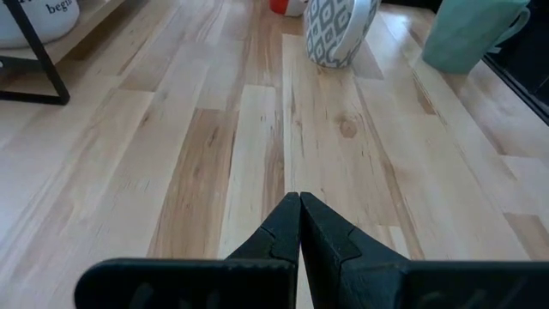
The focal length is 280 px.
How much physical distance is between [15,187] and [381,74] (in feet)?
1.264

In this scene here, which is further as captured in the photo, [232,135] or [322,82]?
[322,82]

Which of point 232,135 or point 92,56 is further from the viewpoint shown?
point 92,56

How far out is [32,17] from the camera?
0.216 m

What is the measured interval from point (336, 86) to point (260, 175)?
6.56 inches

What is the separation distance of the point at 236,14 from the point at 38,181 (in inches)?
14.20

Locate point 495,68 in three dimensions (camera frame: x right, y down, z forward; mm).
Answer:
(331, -134, 415)

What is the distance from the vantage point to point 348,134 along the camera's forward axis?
27.3 centimetres

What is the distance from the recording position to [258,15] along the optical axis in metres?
0.448

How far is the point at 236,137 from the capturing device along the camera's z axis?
0.252 meters

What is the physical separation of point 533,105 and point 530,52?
0.397 metres

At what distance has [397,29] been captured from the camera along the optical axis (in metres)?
0.477

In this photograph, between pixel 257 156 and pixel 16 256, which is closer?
pixel 16 256

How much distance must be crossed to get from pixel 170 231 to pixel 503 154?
321 mm

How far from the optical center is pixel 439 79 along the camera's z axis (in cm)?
37.3

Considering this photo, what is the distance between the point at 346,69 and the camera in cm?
36.2

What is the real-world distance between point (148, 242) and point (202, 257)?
37mm

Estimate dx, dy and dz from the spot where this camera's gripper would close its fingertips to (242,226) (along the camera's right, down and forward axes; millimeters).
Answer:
(-34, 29, 83)

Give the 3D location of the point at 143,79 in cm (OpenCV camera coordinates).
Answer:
(-14.2, -8.3, 29.5)

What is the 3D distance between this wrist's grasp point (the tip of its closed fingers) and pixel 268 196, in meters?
0.105

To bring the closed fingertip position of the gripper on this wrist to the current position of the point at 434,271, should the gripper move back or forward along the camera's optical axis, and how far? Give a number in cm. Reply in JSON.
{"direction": "back", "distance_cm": 7.4}

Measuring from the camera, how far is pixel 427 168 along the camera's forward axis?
0.832ft

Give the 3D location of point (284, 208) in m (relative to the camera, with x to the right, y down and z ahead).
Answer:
(0.003, 0.016, 0.088)

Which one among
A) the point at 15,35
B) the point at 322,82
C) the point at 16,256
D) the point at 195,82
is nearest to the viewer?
the point at 16,256

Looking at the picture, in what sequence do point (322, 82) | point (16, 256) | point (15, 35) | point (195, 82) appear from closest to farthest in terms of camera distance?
1. point (16, 256)
2. point (15, 35)
3. point (195, 82)
4. point (322, 82)

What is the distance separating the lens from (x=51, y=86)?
0.262 meters

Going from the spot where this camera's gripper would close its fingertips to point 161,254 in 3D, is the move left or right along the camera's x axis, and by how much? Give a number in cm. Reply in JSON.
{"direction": "left", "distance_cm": 8.2}
